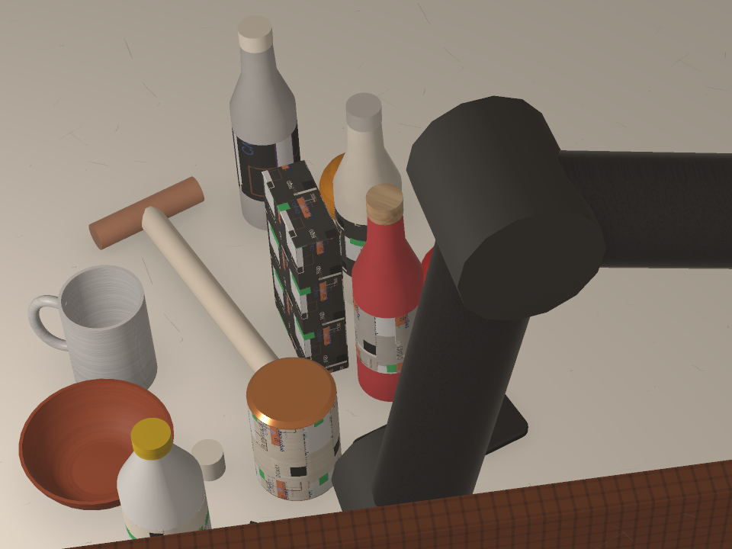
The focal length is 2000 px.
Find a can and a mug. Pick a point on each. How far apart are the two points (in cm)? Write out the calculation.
Can: at (294, 428), depth ~ 160.6 cm
Mug: at (102, 308), depth ~ 177.2 cm
Gap across the image ~ 20.0 cm
Depth gap = 177.2 - 160.6 = 16.6 cm
Distance = sqrt(gap across the image**2 + depth gap**2) = sqrt(20.0**2 + 16.6**2) = 26.0 cm
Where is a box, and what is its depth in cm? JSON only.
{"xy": [306, 265], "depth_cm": 165.9}
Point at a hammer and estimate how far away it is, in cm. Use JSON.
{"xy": [184, 261], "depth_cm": 183.6}
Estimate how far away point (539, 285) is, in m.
1.260
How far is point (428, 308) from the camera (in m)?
1.323
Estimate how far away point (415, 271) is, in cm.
165.2
